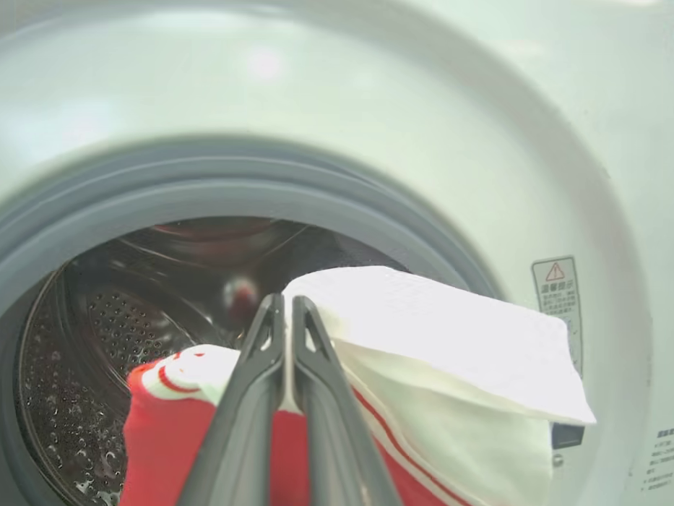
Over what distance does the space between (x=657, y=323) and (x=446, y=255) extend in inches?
4.80

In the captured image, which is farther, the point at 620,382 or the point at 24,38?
the point at 620,382

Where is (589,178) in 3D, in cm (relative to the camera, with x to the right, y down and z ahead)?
(11.5, -3.4, 17.3)

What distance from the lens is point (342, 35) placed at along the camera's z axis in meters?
0.142

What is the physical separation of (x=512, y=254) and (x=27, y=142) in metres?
0.221

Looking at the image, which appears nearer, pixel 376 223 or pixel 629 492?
pixel 376 223

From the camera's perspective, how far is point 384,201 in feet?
0.521

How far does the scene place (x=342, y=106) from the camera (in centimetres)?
14.9

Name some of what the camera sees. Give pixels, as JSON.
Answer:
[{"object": "dimpled steel drum", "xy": [105, 319]}, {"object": "grey rubber ring", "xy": [191, 195]}]

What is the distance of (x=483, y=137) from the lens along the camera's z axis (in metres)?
0.164

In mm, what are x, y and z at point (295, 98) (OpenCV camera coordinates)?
(-17, -63, 144)

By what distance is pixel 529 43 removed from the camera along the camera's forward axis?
0.504 feet

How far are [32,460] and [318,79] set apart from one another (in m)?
0.277

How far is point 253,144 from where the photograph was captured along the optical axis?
144mm

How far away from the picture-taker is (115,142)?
13.2 cm

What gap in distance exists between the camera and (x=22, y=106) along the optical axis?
12.0cm

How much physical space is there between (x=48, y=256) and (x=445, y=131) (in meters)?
0.179
